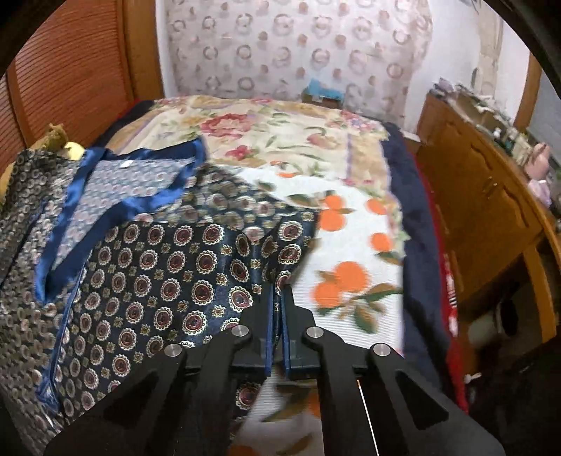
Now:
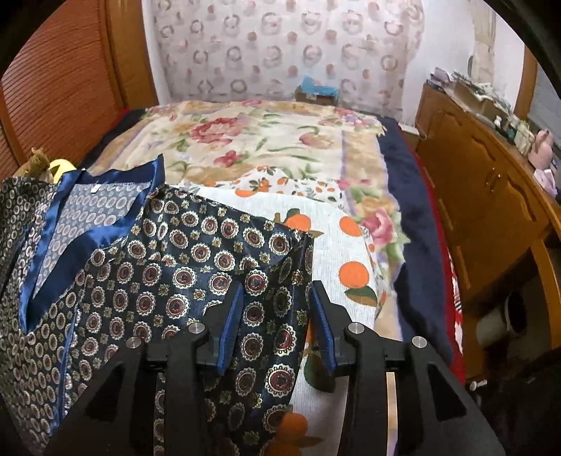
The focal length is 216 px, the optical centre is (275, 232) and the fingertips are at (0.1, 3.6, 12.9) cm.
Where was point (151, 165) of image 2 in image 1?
[191, 144]
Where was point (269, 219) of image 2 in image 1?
[311, 196]
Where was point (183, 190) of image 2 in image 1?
[225, 169]
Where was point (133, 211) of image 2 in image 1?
[178, 183]
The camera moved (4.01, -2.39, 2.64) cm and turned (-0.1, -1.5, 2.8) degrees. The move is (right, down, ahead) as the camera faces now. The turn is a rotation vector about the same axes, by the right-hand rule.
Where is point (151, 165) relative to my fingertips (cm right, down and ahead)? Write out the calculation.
Same point in image 1: (191, 144)
Lens distortion: too large to triangulate
Estimated depth ≈ 19.0 cm
Right of the camera ≈ -12.9 cm
Down from the camera ≈ -6.9 cm
Offset = (right, down, depth) - fingertips = (-12.9, -6.9, 19.0) - (0.1, 3.6, 12.9) = (-13.0, -10.5, 6.1) cm
If I closed now, would that point be between the fingertips? no
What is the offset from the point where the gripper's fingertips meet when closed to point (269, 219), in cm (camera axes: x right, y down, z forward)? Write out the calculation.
Same point in image 1: (311, 196)
Lens distortion: small
Corrected for the turn = (311, 196) rotated by (0.1, 1.5, -2.8) degrees = (315, 194)
Parallax in x = 315 - 269 = 46 px
Pixels from centre = 315 - 275 = 40 px
Depth = (focal length · move right - pixels from centre · move ahead) / parallax = (216 · 4.01 - 40 · 2.64) / 46 = (866.16 - 105.6) / 46 = 760.56 / 46 = 16.5 cm
Right of the camera = (x - centre x) · depth / focal length = (269 - 275) · 16.5 / 216 = -0.5 cm
Down from the camera = (y - centre y) · depth / focal length = (219 - 232) · 16.5 / 216 = -1.0 cm
Offset = (right, down, depth) - fingertips = (-0.5, -1.0, 16.5) - (0.1, 3.6, 12.9) = (-0.6, -4.6, 3.6) cm
If I closed now, would that point be between the fingertips? no
